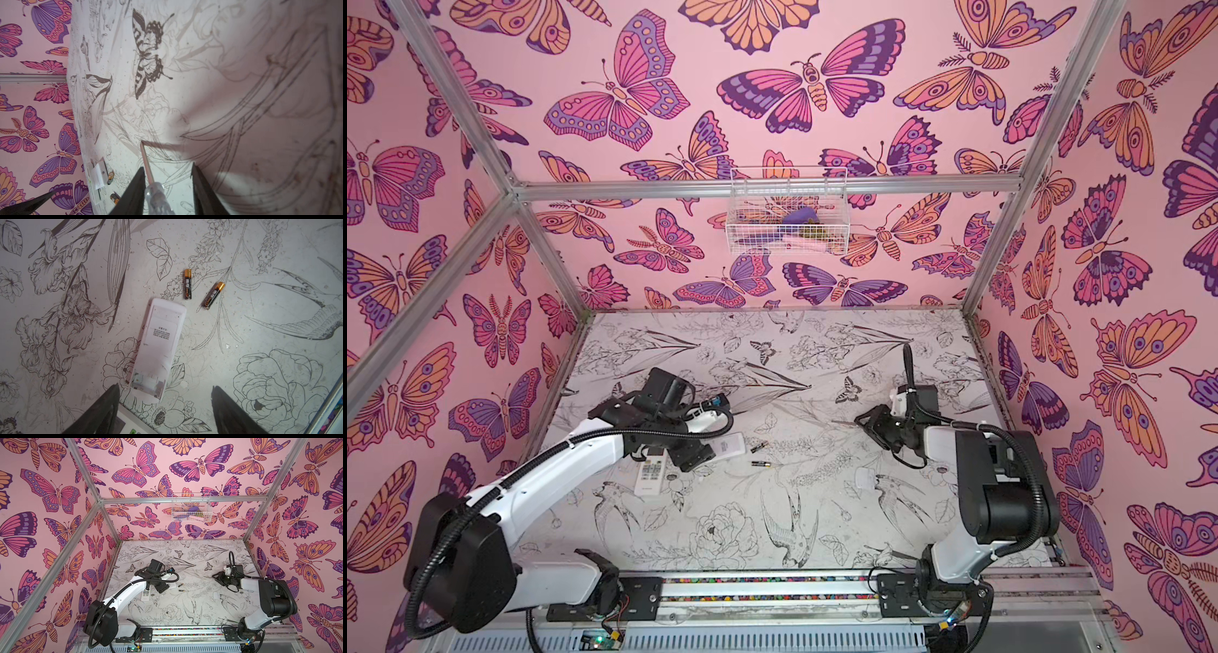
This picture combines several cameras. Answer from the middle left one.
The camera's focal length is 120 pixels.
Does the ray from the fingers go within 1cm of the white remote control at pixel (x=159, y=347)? No
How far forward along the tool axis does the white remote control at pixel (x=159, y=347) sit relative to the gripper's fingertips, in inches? 3.4in
